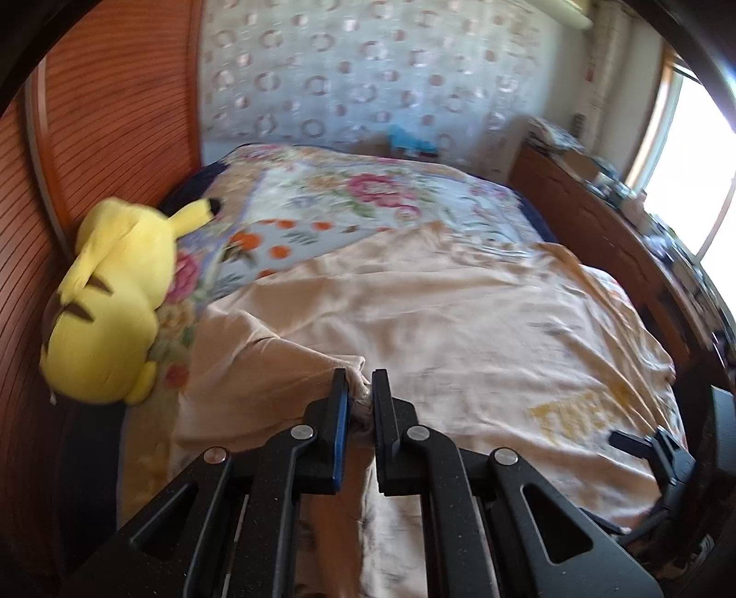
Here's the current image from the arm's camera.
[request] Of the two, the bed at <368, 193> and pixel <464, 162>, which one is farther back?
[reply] pixel <464, 162>
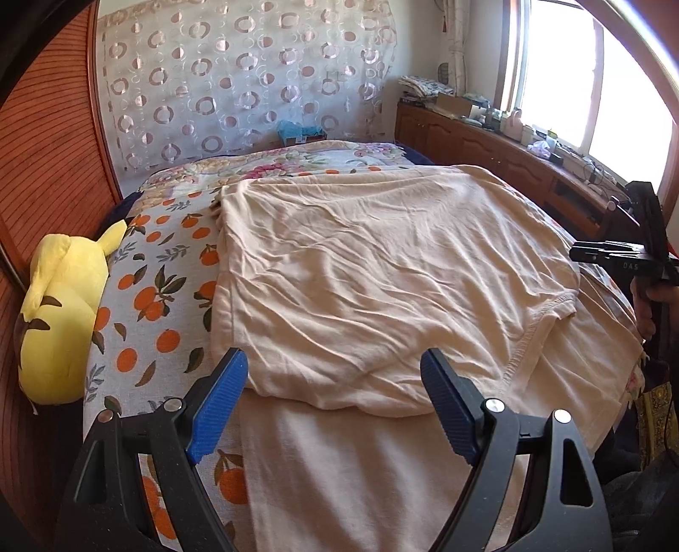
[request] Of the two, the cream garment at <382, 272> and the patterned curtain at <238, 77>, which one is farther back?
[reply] the patterned curtain
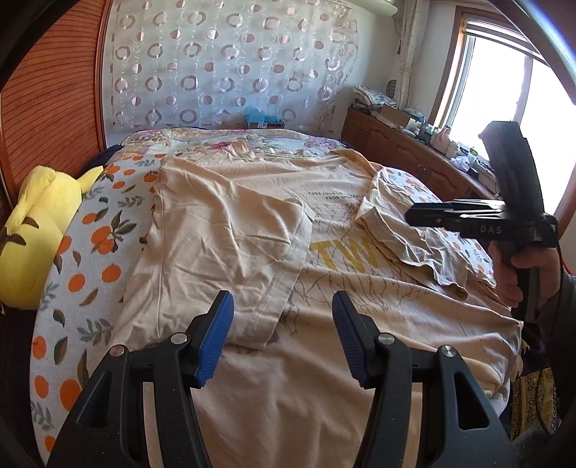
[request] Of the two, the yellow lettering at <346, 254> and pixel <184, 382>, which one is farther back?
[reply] the yellow lettering at <346, 254>
